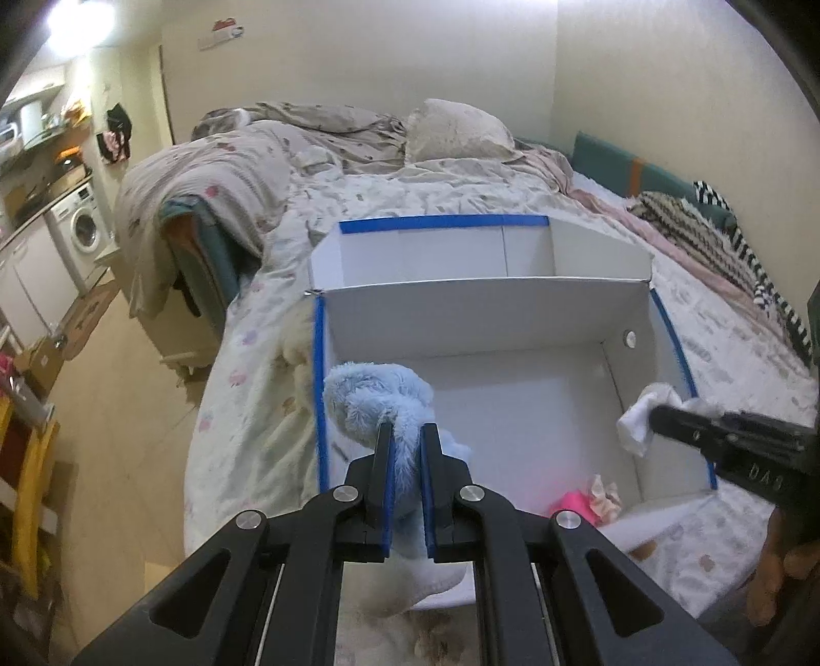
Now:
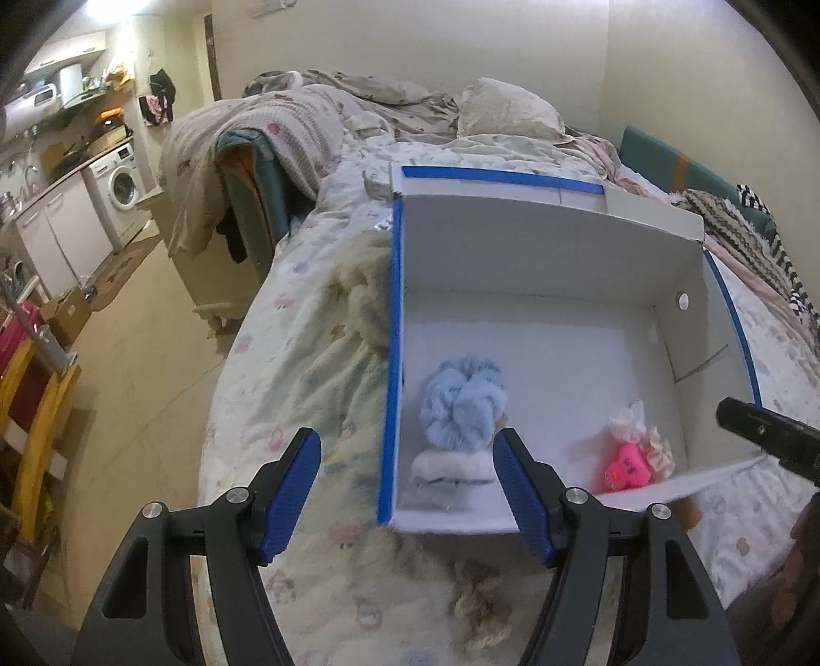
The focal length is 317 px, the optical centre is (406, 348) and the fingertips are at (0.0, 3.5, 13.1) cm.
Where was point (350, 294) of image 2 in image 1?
[294, 371]
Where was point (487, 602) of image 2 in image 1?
[442, 643]
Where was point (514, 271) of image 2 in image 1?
[446, 340]
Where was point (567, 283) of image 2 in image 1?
[503, 341]
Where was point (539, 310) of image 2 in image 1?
[477, 369]
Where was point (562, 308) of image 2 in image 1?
[501, 363]
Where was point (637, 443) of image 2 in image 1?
[580, 492]
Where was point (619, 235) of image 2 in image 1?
[556, 292]
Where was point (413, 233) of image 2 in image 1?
[340, 321]
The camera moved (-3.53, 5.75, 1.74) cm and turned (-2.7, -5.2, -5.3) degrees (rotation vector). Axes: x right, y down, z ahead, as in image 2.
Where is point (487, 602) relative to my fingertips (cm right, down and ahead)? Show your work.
Same point in image 1: (442, 643)
Lens distortion: too large to triangulate
Estimated depth ≈ 17.6 cm
Right of the camera ≈ 6.1 cm
Down from the camera ≈ 19.1 cm
Offset = (right, down, depth) − fingertips = (6.1, 19.1, 17.6) − (0.0, 3.5, 13.1) = (6.1, 15.6, 4.5) cm
If I closed now, would that point be between the fingertips? no
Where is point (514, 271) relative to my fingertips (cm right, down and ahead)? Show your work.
Same point in image 1: (446, 340)
Lens distortion: too large to triangulate
Estimated depth ≈ 29.5 cm
Right of the camera ≈ 10.7 cm
Down from the camera ≈ -7.7 cm
Offset = (right, down, depth) − fingertips = (10.7, -7.7, 29.5) − (0.0, 3.5, 13.1) = (10.7, -11.2, 16.4) cm
If I closed now, would that point be between the fingertips? no
